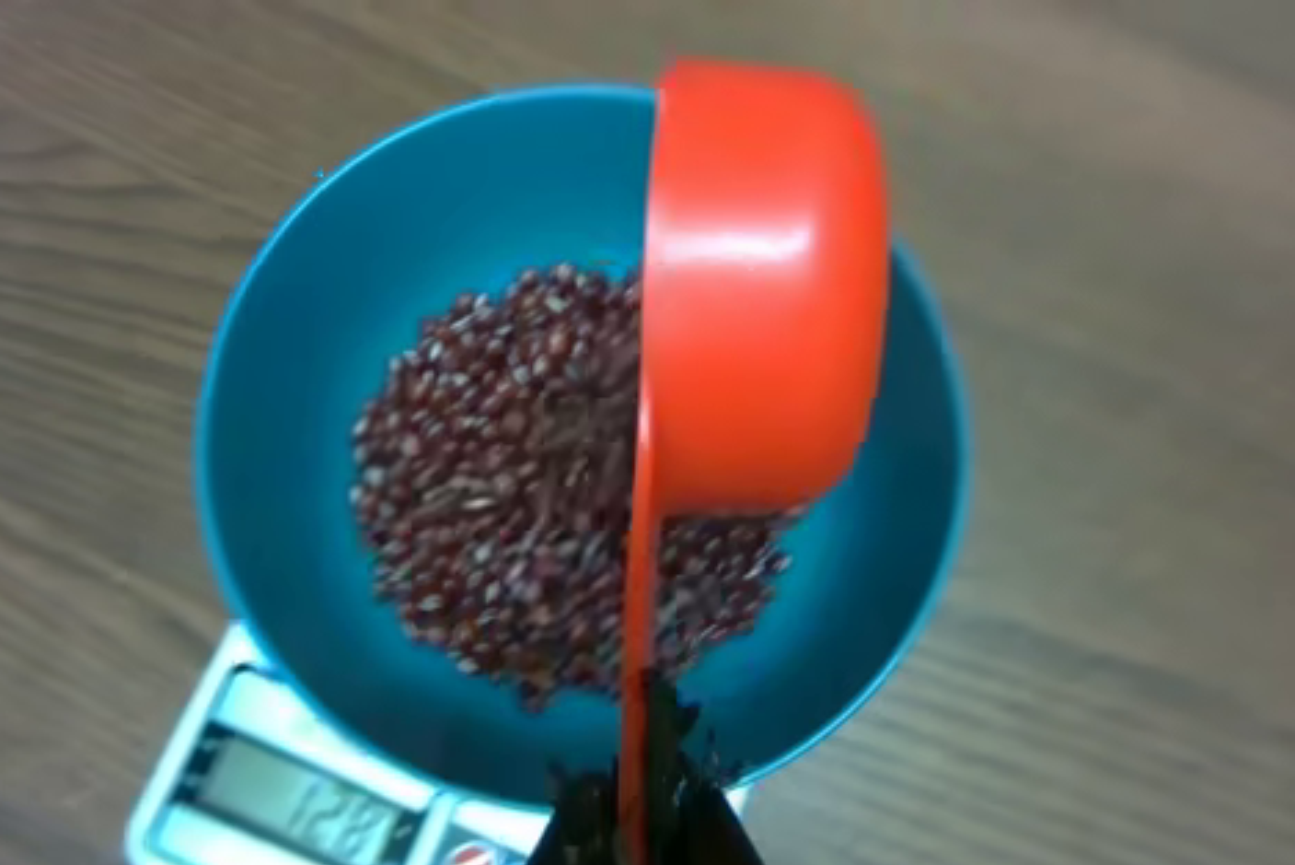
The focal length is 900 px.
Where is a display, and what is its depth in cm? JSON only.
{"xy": [263, 789], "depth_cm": 24.6}
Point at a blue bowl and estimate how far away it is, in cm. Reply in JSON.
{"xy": [501, 189], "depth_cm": 23.5}
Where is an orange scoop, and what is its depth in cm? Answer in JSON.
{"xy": [766, 211], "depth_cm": 9.8}
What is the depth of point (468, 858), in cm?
24.5
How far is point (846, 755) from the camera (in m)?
0.28
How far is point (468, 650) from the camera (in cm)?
22.9
